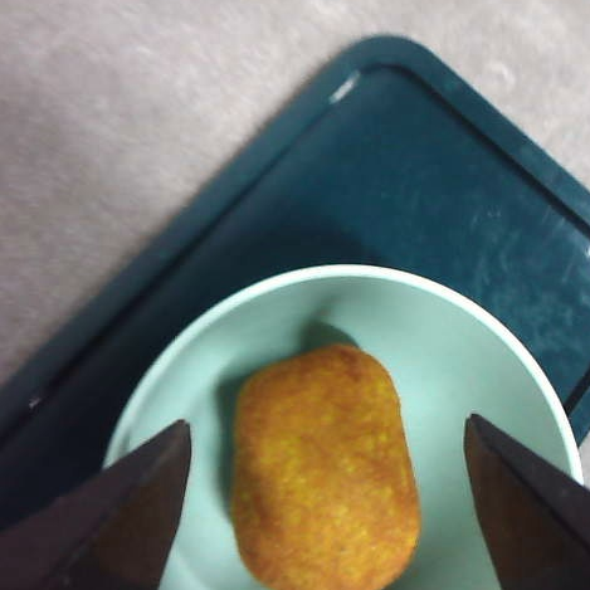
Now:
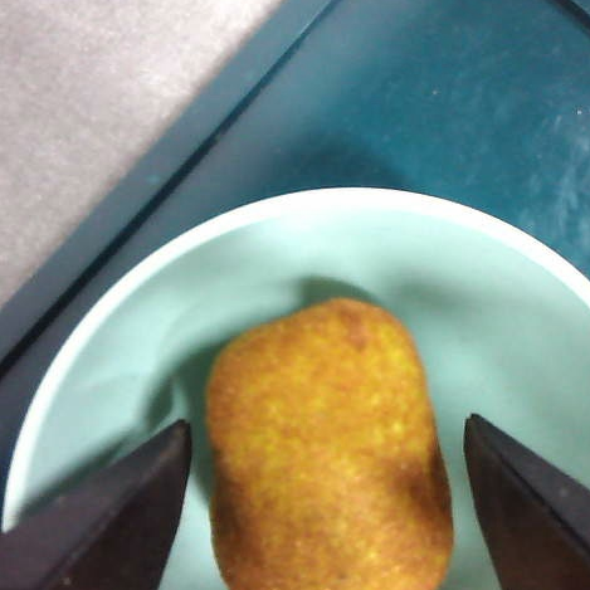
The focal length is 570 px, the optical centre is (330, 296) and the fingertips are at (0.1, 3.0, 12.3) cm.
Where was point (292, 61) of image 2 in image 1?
[276, 169]
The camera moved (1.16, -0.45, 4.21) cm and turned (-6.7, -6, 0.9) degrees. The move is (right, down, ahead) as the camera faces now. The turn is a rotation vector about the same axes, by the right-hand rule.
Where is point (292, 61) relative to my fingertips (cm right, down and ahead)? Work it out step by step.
Same point in image 1: (276, 169)
Lens distortion: small
Without the rotation = (276, 169) rotated by (6.7, 6, -0.9) degrees = (333, 98)
Shift in x = 333 - 292 = 41 px
Pixels from centre = 333 - 330 = 3 px
Depth = (focal length · move right - pixels from centre · move ahead) / shift = (570 · 1.16 - 3 · 4.21) / 41 = (661.2 - 12.63) / 41 = 648.57 / 41 = 15.8 cm
Right of the camera = (x - centre x) · depth / focal length = (292 - 330) · 15.8 / 570 = -1.1 cm
Down from the camera = (y - centre y) · depth / focal length = (61 - 296) · 15.8 / 570 = -6.5 cm
Offset = (right, down, depth) - fingertips = (-1.1, -6.5, 15.8) - (0.1, 3.0, 12.3) = (-1.2, -9.5, 3.5) cm
Between the fingers? no
